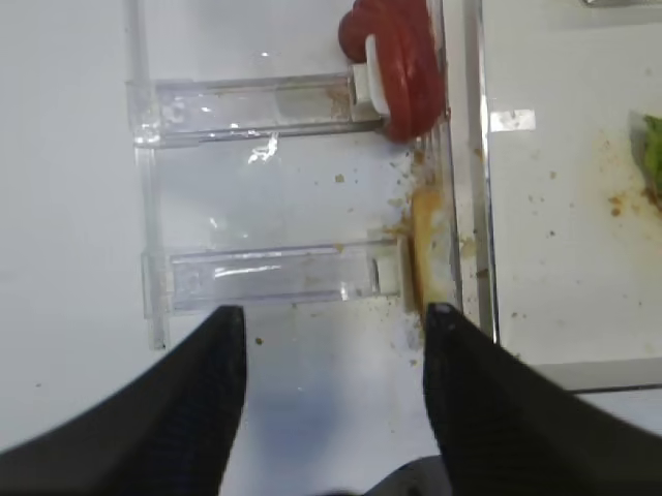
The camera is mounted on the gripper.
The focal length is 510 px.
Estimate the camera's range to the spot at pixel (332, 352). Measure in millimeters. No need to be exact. Roughly 304 millimetres
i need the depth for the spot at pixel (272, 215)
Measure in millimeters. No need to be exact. Roughly 303 millimetres
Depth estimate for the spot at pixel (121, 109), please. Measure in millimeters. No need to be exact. Roughly 301 millimetres
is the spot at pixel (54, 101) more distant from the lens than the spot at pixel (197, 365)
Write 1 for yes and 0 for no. 1
